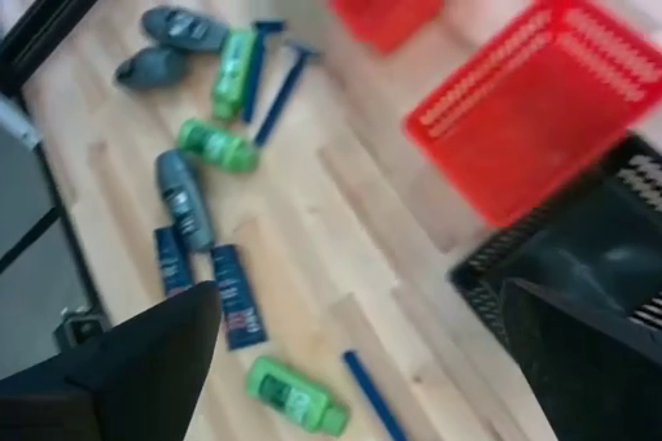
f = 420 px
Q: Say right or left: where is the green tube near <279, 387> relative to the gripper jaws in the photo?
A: Left
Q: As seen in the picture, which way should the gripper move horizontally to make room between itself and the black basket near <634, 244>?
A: Left
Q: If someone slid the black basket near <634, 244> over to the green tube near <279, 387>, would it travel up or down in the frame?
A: Down
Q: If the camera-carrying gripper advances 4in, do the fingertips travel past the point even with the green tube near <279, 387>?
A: No
